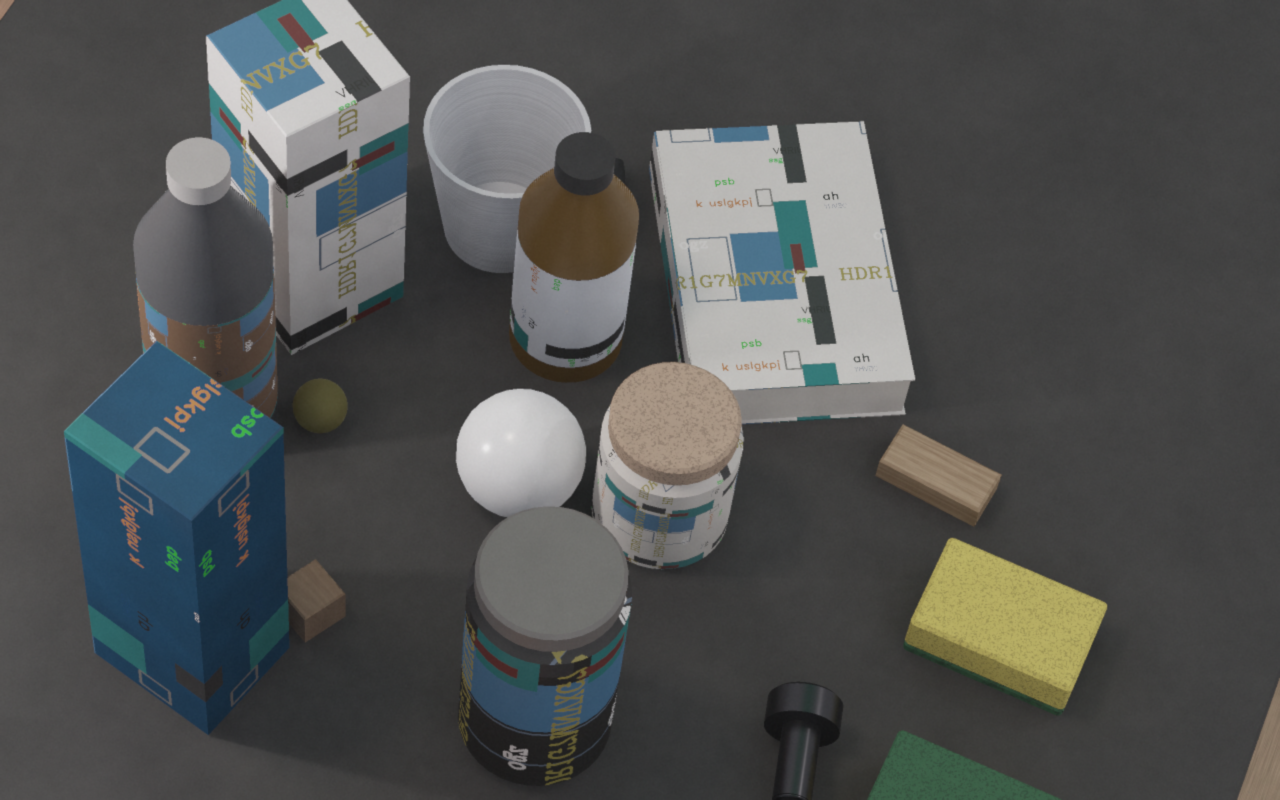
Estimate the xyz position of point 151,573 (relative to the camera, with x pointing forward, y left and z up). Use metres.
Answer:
(1.429, 0.225, -0.080)

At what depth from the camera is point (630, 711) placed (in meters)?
1.558

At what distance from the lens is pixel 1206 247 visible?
174.6 centimetres

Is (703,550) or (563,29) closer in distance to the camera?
(703,550)

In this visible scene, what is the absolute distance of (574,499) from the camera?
1.623 meters

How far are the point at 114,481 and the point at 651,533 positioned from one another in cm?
30.6

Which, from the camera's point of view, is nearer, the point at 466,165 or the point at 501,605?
the point at 501,605

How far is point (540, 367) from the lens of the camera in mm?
1655

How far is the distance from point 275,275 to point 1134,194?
496 millimetres

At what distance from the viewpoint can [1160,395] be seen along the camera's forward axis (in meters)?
1.689

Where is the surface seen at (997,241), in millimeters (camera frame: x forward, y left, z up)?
(1736, -200, 89)

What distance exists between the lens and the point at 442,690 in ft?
5.105

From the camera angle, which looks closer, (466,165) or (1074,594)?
(1074,594)

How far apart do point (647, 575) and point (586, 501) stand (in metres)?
0.054

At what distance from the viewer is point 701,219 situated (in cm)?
168.5

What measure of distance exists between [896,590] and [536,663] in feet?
0.861

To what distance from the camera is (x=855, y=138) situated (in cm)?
172.4
